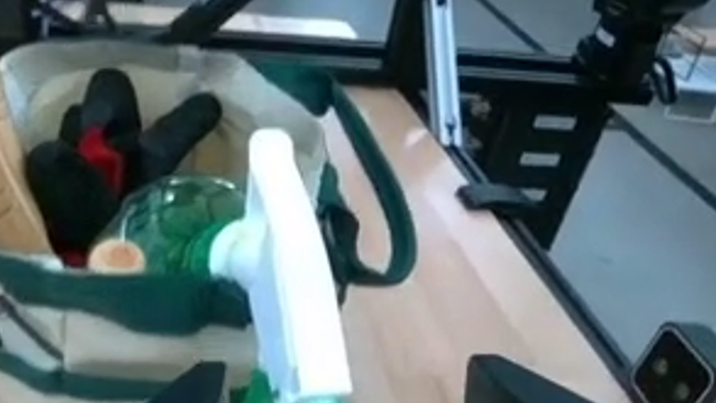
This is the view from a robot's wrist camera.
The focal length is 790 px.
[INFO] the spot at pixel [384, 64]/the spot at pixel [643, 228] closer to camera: The spot at pixel [384, 64]
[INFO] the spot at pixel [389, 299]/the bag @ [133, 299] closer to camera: The bag @ [133, 299]
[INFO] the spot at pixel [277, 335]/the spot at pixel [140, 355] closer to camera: The spot at pixel [277, 335]
